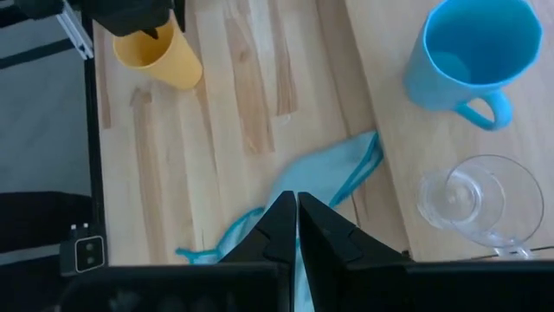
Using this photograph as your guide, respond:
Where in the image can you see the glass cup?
[472, 204]

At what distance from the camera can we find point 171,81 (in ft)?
1.274

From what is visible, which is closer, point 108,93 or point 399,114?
point 399,114

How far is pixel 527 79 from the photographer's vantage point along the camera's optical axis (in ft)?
0.997

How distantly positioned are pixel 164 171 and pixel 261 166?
149 mm

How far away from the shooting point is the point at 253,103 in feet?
1.334

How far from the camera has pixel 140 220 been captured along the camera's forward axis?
0.413 metres

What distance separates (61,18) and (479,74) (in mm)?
578

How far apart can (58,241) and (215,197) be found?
2.635 feet

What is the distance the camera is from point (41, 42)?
1556 mm

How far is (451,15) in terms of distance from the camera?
0.818 feet

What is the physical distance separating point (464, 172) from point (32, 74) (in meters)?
2.034

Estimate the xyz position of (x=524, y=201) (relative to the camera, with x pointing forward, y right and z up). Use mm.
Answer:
(288, 257, -48)

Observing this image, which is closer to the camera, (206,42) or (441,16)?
(441,16)

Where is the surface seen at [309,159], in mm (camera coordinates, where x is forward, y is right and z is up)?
(369, 44, -6)

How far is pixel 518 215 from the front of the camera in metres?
0.287

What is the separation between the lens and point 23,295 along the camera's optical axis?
767 millimetres
